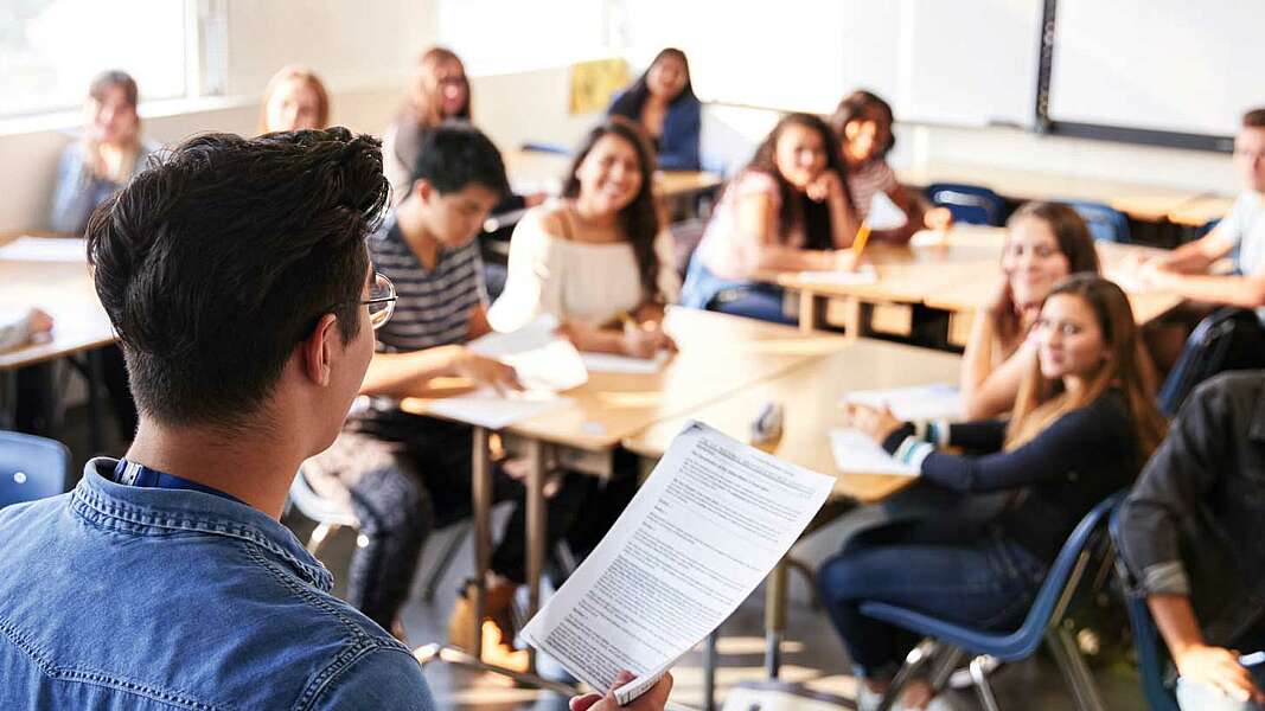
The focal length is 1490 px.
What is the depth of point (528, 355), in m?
3.809
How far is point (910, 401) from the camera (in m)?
3.816
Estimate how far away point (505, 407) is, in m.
3.607
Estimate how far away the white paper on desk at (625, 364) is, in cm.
402.0
